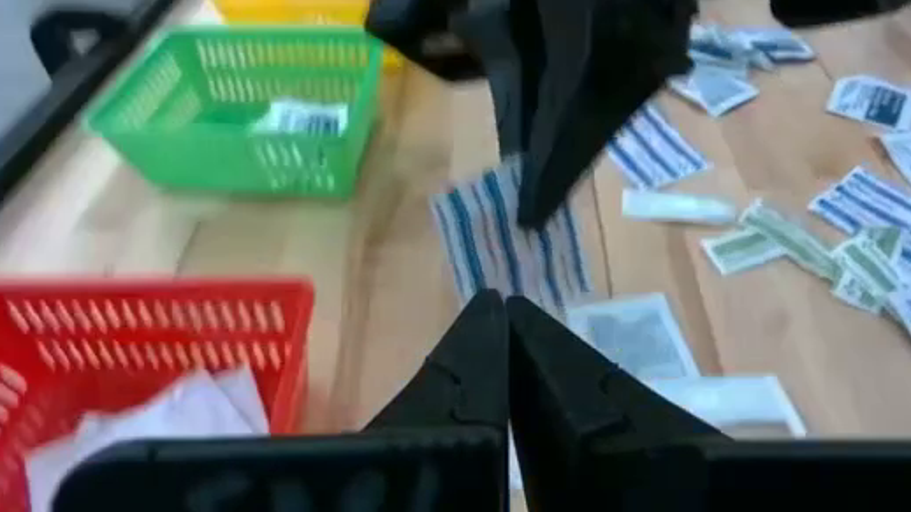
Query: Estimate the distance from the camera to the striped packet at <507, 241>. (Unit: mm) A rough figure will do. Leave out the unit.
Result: 195
